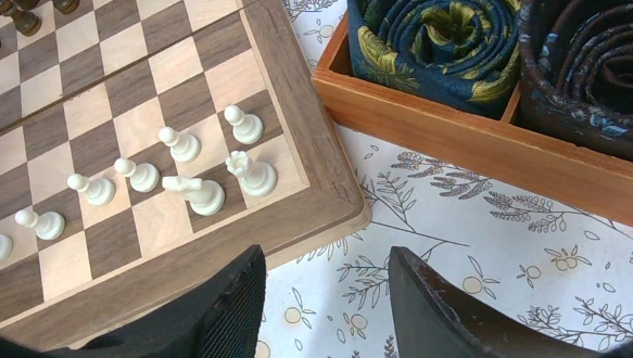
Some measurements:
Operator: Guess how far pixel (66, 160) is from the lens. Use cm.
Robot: 27.8 centimeters, roughly.
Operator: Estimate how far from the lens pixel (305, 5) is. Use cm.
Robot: Roughly 30.1 centimeters.
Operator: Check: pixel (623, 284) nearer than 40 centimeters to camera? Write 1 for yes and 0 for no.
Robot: 1
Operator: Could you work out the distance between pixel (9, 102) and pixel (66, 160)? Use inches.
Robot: It's about 2.8 inches.
